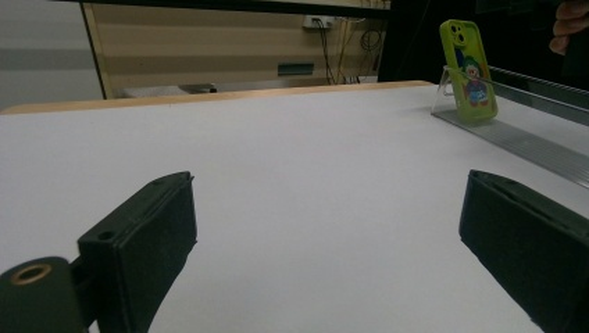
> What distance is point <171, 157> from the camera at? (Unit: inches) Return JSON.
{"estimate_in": 11.4}
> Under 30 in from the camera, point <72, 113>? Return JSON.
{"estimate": true}
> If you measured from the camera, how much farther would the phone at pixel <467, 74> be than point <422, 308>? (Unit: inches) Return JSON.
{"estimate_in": 9.2}
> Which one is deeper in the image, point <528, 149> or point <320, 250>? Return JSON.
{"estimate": "point <528, 149>"}
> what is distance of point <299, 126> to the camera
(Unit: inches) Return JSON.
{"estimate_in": 14.9}
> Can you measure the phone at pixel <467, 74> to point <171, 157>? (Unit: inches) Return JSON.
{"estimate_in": 15.3}
